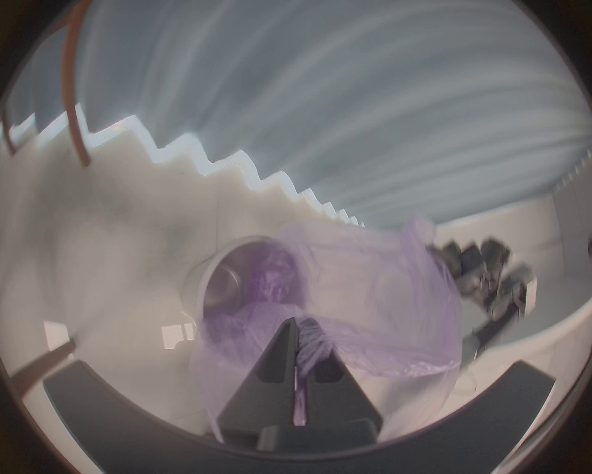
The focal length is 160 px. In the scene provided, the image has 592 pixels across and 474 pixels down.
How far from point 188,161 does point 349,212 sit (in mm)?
1002

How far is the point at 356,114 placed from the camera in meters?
0.313

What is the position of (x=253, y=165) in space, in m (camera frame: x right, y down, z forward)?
(-0.151, -0.256, 0.527)

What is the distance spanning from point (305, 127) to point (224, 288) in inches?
19.34

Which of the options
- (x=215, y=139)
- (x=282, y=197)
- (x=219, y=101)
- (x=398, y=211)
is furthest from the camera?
(x=398, y=211)

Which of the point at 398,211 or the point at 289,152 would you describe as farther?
the point at 398,211

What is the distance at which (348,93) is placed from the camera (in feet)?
0.954

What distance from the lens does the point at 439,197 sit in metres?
0.827

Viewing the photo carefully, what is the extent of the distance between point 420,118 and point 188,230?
0.768 metres

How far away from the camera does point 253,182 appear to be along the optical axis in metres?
0.601

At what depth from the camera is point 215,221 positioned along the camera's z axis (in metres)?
0.455

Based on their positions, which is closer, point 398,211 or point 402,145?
point 402,145

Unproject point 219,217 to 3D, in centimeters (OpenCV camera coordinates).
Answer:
(-24.1, -6.4, 46.7)

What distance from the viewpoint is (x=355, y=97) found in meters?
0.291

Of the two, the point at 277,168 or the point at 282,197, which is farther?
the point at 282,197

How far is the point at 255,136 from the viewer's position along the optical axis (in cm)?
45.3

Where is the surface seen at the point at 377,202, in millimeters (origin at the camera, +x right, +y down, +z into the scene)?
(515, -221, 935)

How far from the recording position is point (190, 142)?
1.362ft

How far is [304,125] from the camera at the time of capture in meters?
0.383

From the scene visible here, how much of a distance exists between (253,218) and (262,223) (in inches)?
1.68

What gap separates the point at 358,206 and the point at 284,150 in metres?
0.710

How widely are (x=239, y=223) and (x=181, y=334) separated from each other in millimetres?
375

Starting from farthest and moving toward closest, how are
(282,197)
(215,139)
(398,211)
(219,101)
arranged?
(398,211) → (282,197) → (215,139) → (219,101)
